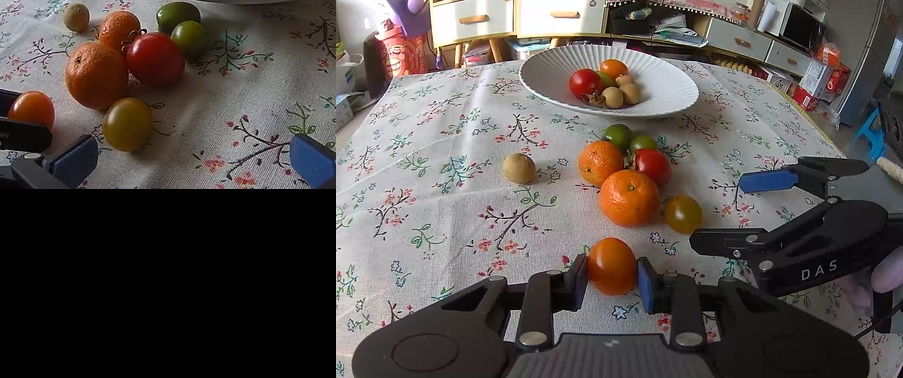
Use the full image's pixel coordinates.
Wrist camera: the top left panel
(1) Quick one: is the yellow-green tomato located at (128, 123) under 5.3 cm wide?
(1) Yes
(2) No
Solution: (1)
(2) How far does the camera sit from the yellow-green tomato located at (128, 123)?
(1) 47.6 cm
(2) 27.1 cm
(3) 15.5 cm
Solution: (3)
